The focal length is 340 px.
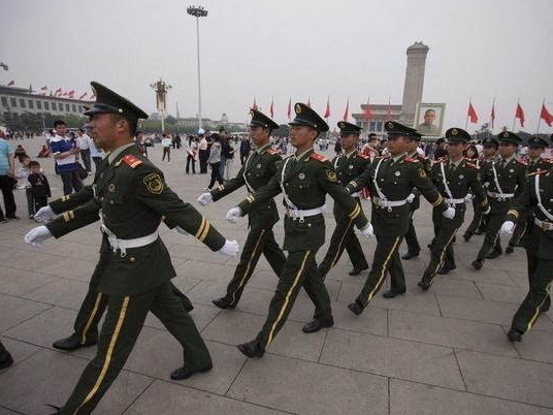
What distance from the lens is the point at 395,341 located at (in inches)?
133

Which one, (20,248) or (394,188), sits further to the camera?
(20,248)

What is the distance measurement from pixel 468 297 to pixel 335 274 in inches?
70.9

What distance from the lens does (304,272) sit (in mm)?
3175

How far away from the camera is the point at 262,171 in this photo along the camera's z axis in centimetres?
406

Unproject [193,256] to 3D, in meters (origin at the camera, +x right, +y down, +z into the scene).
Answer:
(-1.35, 0.81, 5.67)

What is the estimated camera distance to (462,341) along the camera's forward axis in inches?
133

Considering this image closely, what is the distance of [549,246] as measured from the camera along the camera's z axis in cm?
333

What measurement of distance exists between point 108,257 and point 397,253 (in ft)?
10.4

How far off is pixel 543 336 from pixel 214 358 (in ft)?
11.2

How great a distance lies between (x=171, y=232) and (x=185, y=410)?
4.78 m

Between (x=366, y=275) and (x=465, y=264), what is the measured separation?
1.89m

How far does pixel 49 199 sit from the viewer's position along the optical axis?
9668mm

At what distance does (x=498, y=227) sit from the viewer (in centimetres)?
581

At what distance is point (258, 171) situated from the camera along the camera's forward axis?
4073 mm

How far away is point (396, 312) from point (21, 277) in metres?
4.89

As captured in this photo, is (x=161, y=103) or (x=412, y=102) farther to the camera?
(x=412, y=102)

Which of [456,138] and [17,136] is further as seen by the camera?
[17,136]

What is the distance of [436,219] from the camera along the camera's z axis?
192 inches

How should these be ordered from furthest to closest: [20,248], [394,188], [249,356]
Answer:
[20,248] → [394,188] → [249,356]

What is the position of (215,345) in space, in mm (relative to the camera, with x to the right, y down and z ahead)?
(-586, 1325, 3306)

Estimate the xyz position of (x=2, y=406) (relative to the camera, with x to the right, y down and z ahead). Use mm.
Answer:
(-1982, 1442, 2547)

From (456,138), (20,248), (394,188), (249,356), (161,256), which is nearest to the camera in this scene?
(161,256)
